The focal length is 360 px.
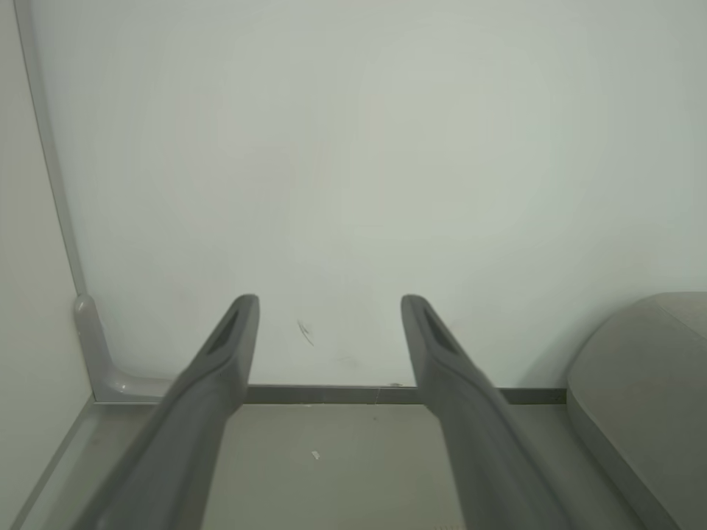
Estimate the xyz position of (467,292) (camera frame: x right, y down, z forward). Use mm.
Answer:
(194, 48, 627)

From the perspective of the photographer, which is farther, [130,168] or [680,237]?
[680,237]

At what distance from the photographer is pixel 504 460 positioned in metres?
0.061

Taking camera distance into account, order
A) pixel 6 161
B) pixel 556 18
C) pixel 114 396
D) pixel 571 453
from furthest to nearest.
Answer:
1. pixel 571 453
2. pixel 114 396
3. pixel 556 18
4. pixel 6 161

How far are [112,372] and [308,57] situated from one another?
0.557 metres

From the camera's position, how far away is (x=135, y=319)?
1.856 feet

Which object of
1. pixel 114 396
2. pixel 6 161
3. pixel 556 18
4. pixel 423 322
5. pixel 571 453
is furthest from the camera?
pixel 571 453

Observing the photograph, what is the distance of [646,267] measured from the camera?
2.092 feet

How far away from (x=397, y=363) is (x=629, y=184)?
47.8cm

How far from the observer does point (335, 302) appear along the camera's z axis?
0.605 meters

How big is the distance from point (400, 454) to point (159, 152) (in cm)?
61.7

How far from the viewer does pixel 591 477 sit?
0.659 m

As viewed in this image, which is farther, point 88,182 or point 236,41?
point 88,182

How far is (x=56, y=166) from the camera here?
17.12 inches

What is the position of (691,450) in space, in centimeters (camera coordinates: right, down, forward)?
(44.4, 24.3, 47.4)

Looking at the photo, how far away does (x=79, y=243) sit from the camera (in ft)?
1.617

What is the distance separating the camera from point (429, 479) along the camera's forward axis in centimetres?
61.3

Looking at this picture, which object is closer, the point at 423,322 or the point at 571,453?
the point at 423,322

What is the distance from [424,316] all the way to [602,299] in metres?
0.716

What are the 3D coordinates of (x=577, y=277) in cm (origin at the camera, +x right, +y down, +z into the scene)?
(38.6, 2.1, 63.4)

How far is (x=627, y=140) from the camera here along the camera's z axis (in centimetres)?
52.1

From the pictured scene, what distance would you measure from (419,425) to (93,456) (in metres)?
0.562

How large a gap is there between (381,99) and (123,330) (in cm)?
53.5
